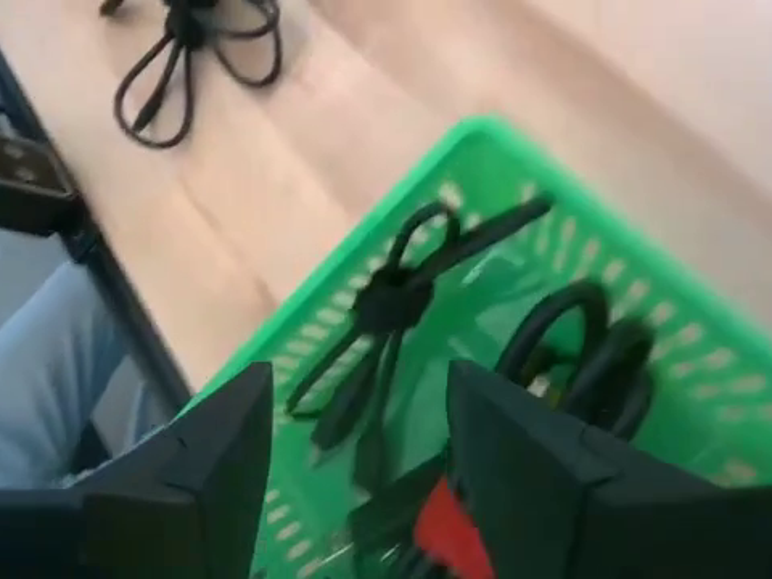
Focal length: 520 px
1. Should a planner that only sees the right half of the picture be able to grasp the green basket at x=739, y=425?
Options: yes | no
yes
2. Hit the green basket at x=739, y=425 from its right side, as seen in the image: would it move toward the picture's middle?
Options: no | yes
yes
